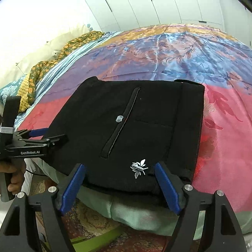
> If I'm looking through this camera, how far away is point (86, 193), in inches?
6.2 inches
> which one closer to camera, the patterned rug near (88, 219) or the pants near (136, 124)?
The pants
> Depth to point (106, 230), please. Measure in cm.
43.4 centimeters
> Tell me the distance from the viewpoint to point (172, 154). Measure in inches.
4.8 inches
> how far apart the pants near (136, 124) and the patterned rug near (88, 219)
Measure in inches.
26.0 inches
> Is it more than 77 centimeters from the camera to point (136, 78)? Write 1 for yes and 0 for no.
0
